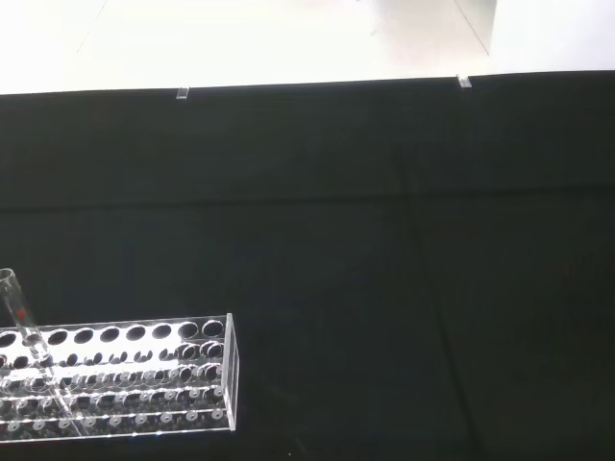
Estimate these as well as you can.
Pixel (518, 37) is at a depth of 1.118 m.
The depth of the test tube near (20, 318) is 0.526 m.
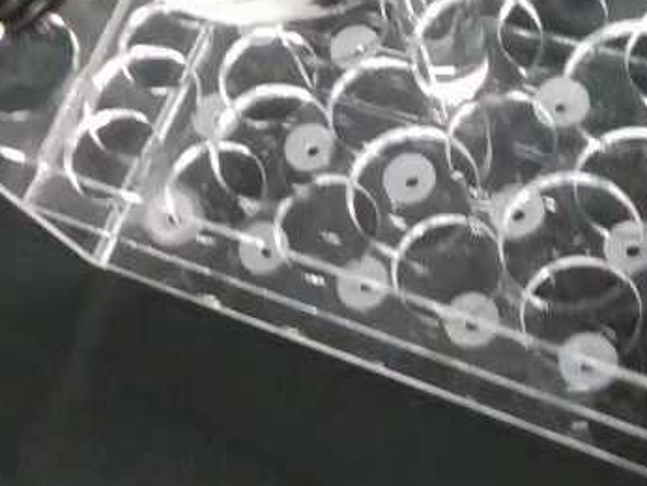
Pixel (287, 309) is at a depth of 0.238 m.
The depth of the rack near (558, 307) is 0.223 m.
